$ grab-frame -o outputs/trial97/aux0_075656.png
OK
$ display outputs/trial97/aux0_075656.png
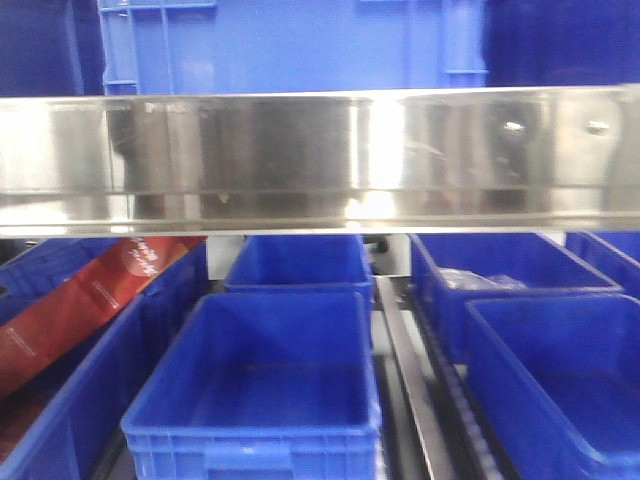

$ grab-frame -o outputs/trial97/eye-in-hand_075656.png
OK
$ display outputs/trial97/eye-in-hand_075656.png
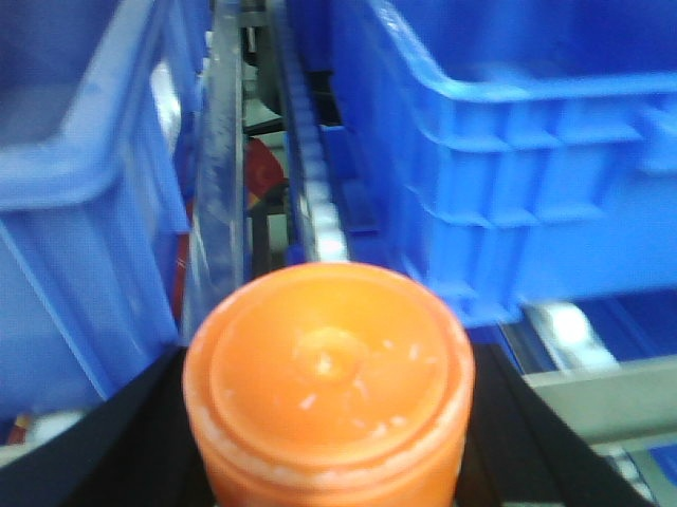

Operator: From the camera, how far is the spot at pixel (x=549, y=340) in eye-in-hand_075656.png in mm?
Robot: That's 354 millimetres.
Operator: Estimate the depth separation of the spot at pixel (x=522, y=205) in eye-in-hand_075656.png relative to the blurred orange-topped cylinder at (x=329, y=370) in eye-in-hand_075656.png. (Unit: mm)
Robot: I'd say 208 millimetres.
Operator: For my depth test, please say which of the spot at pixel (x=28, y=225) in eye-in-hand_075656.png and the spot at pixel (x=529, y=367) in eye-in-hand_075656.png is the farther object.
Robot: The farther one is the spot at pixel (x=529, y=367) in eye-in-hand_075656.png.
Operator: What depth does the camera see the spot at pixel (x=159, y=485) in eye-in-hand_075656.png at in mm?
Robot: I'd estimate 79 millimetres.
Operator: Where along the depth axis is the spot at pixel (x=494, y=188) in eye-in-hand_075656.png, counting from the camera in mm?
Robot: Close to 279 millimetres.
